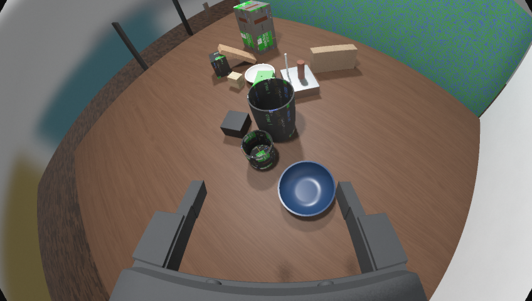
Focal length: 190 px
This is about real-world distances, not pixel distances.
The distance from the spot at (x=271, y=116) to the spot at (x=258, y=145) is 101 mm.
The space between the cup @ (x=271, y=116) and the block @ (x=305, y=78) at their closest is 45 mm.
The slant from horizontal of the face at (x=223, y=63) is 90°.
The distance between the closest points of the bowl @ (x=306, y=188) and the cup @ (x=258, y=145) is 38 mm.
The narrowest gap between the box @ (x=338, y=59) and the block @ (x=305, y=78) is 15 mm.
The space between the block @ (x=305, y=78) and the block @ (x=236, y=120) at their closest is 114 mm.
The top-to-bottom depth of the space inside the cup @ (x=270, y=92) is 110 mm.
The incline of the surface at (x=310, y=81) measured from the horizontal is 0°.
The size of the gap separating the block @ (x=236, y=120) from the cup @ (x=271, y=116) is 23 mm.
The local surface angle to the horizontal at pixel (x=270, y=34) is 90°.
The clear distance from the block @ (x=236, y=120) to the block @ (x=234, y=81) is 110 mm.
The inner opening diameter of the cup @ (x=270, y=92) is 85 mm.
